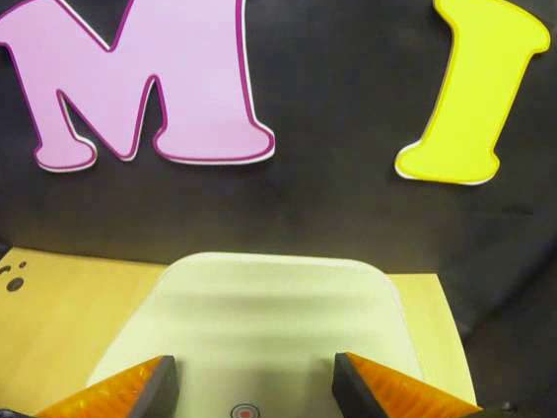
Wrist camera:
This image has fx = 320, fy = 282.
What's the straight distance from the spot at pixel (319, 81) over to the spot at pixel (2, 268)?
Options: 2614 millimetres | 4477 millimetres | 1526 millimetres | 891 millimetres
891 millimetres
Of the spot at pixel (95, 53) and the spot at pixel (250, 182), which one is farther from the camera?
Options: the spot at pixel (250, 182) | the spot at pixel (95, 53)
the spot at pixel (250, 182)
Compare the spot at pixel (143, 197) with the spot at pixel (426, 91): which one is closer to the camera?
Options: the spot at pixel (143, 197) | the spot at pixel (426, 91)
the spot at pixel (426, 91)
What is the depth value of the spot at pixel (99, 144)?
Options: 355 millimetres | 201 millimetres
355 millimetres
